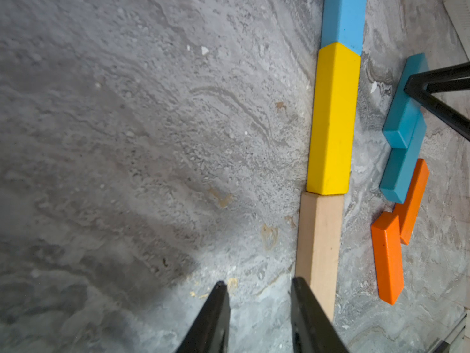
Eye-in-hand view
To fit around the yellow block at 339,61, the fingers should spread 29mm.
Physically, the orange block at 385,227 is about 89mm in length.
